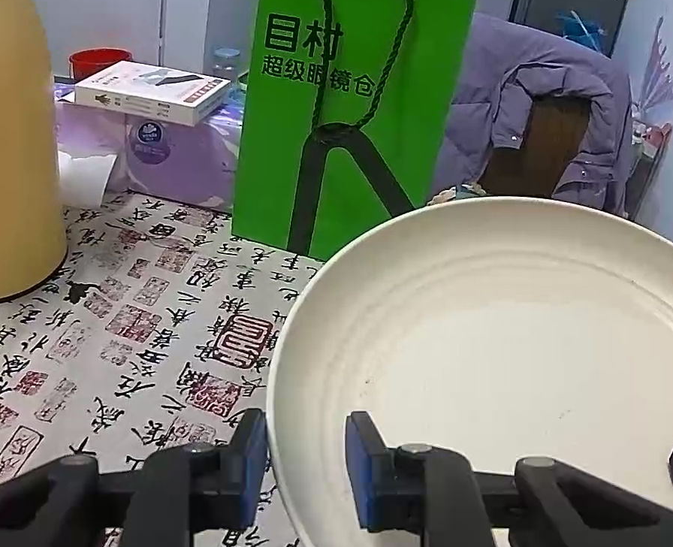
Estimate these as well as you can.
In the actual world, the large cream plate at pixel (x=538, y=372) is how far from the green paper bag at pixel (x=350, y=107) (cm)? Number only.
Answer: 31.9
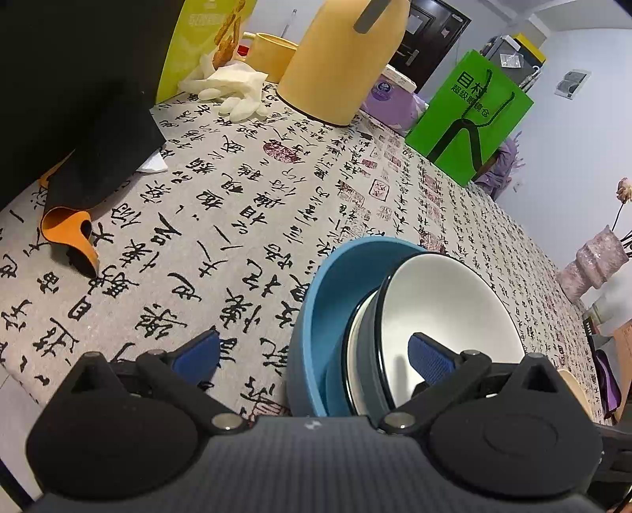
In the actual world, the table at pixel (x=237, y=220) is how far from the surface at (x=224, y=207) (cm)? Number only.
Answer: 1.6
